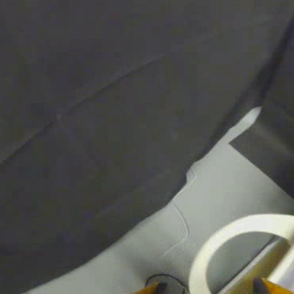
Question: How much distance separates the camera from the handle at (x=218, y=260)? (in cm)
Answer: 108.6

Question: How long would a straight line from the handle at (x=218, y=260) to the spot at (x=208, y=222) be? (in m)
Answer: 0.234

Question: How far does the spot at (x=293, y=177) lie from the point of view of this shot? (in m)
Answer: 1.290

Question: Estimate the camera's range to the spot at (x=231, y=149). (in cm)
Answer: 149.6

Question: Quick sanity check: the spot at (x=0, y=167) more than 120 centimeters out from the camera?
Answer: no

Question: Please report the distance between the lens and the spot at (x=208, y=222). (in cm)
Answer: 122.6

